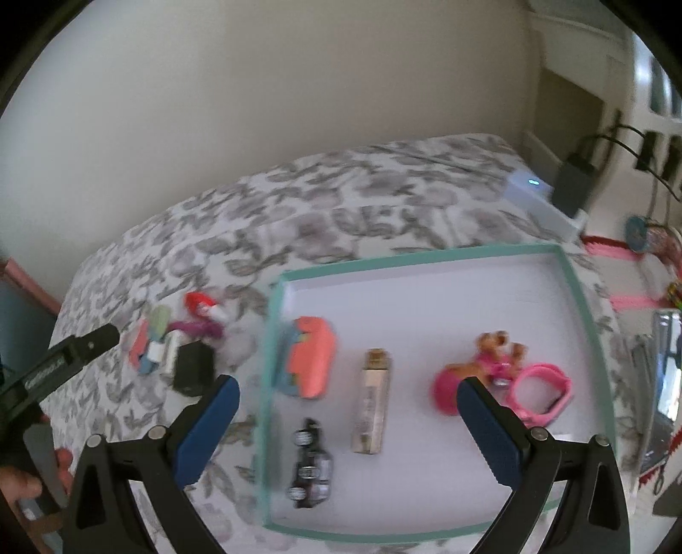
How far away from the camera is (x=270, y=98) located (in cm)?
34.7

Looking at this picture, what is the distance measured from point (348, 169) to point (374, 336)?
26.9cm

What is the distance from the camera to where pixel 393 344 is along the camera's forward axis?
221 mm

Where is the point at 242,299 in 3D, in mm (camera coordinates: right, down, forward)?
(-119, -1, 286)

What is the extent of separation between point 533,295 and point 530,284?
12mm

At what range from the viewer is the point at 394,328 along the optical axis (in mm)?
228

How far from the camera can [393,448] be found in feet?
0.585

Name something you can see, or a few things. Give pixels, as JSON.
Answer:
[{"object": "teal-rimmed tray", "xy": [573, 298]}]

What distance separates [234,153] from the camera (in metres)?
0.427

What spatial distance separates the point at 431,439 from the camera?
0.575 ft

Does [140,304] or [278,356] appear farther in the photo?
[140,304]

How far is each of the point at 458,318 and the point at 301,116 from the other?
0.422 meters

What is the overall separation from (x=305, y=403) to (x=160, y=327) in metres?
0.202

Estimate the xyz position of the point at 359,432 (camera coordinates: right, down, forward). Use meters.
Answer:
(0.010, 0.094, 0.172)

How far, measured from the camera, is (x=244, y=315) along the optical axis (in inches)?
10.79

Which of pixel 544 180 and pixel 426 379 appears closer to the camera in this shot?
pixel 426 379

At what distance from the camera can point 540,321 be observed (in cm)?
19.6

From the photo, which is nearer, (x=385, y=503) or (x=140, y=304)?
(x=385, y=503)
